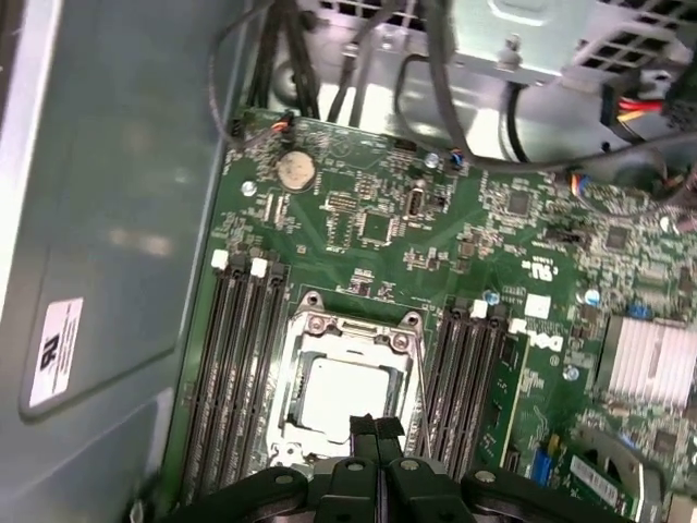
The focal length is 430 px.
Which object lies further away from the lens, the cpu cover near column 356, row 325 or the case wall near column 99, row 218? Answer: the cpu cover
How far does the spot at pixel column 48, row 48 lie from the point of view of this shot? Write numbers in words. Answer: three inches
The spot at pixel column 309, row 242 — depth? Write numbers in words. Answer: nine inches
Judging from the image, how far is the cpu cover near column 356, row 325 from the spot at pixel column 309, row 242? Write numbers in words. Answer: two inches
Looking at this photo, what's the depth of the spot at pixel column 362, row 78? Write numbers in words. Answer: ten inches
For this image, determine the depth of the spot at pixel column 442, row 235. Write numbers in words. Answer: nine inches
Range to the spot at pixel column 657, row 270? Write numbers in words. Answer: nine inches
